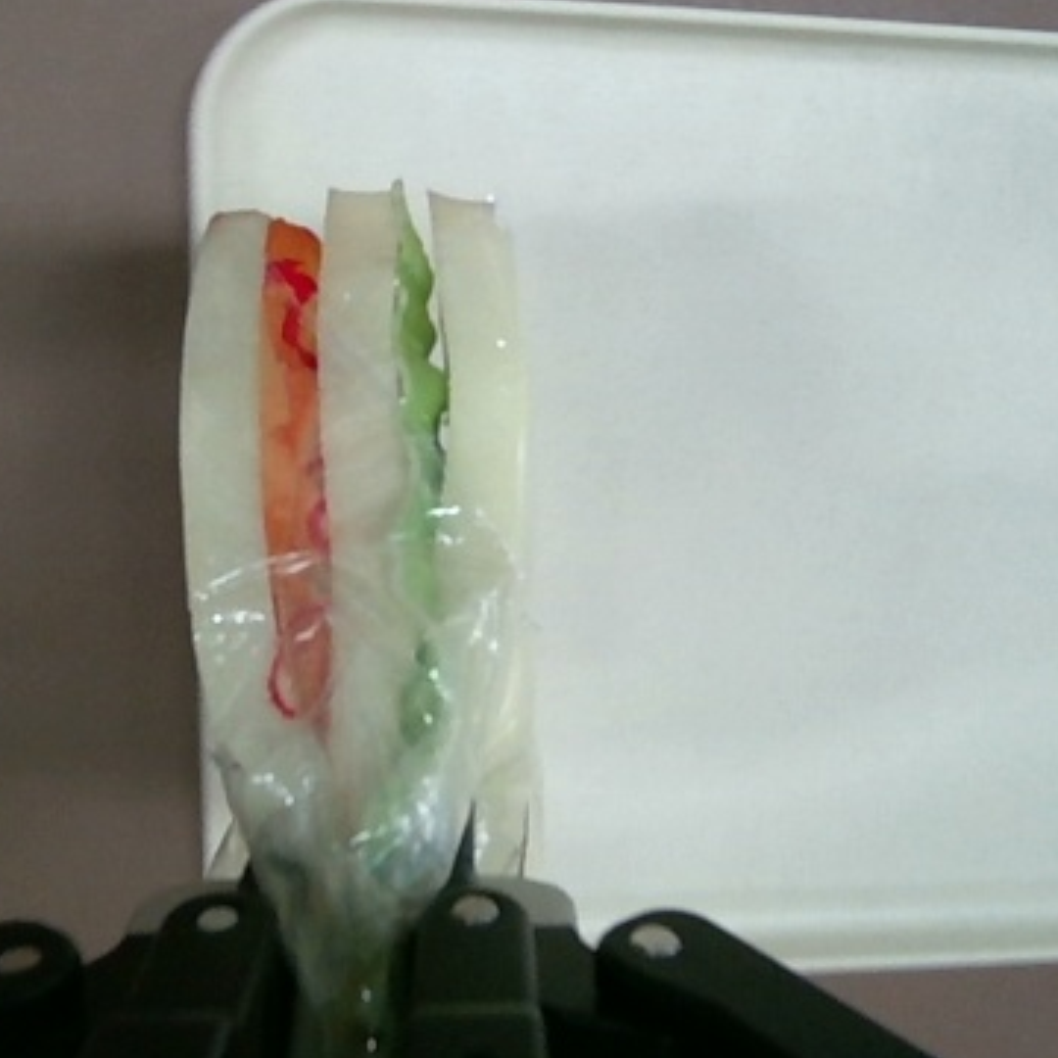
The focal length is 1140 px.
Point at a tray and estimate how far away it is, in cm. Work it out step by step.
Pixel: (994, 589)
Edges: (824, 22), (824, 968)
Apparent span = 968 - 22 = 946 px
Actual span ≈ 27.6 cm
Depth = focal length · actual span / apparent span = 1140 · 27.6 / 946 = 33.3 cm
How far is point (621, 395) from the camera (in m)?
0.301
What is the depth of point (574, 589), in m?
0.310
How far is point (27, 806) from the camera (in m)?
0.306
